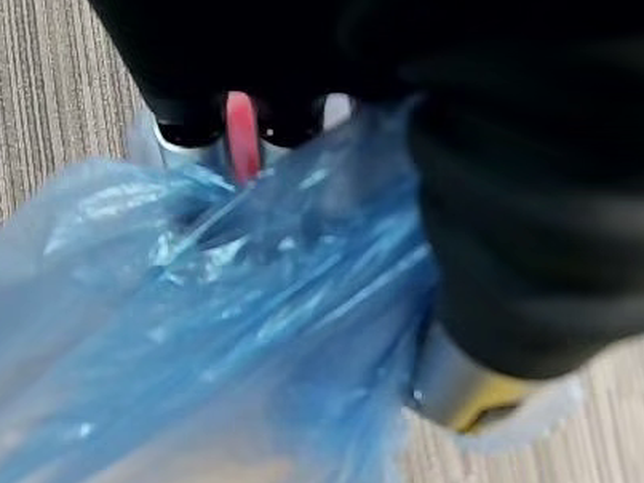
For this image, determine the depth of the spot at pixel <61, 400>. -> about 10.4 cm
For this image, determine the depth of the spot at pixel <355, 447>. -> about 11.4 cm
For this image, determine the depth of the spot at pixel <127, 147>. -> about 73.0 cm
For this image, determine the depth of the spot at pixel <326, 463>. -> about 11.2 cm
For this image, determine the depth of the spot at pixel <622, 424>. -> about 135.9 cm
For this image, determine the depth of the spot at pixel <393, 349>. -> about 10.3 cm
